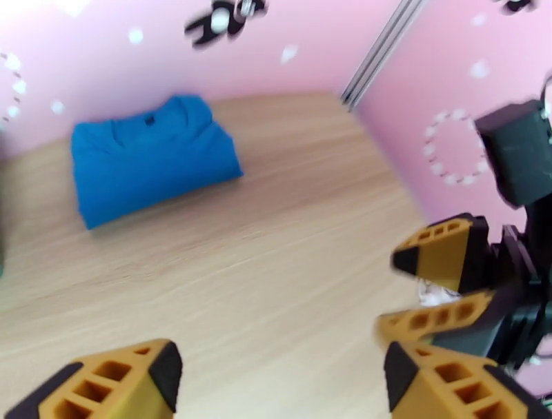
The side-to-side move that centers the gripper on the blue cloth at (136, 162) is 204 mm to the left.
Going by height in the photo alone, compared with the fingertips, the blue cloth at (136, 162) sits higher.
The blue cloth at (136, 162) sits 371 mm from the camera.
